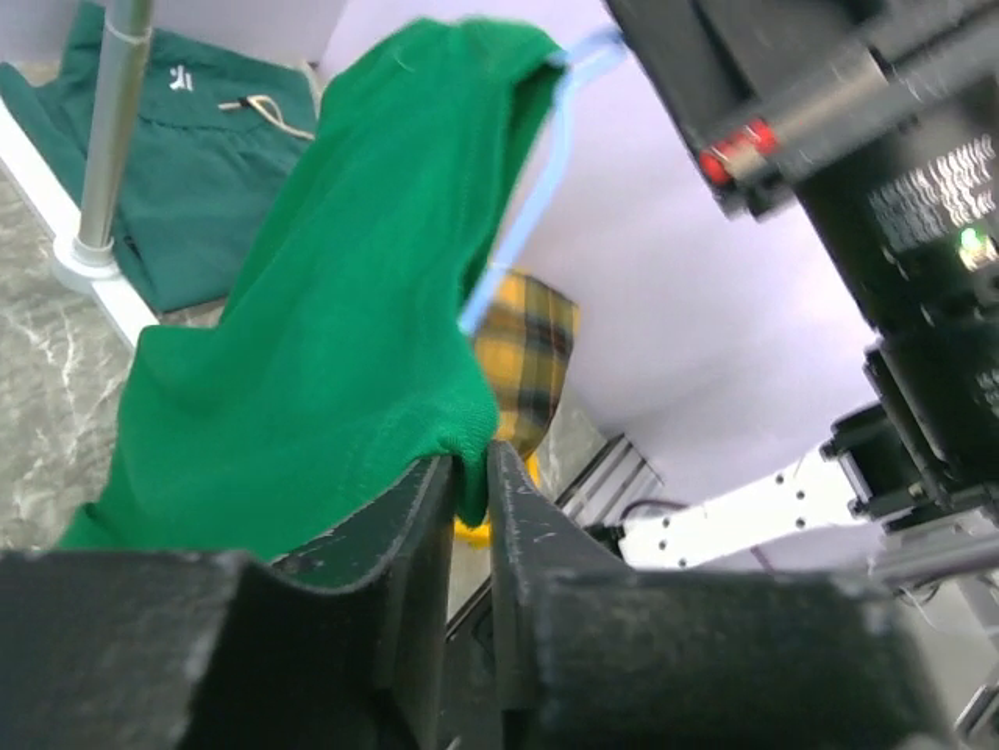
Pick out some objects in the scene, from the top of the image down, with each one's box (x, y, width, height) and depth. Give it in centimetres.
1. metal pole: [73, 0, 80, 266], 36.4 cm
2. yellow plaid cloth: [475, 272, 104, 187], 70.3 cm

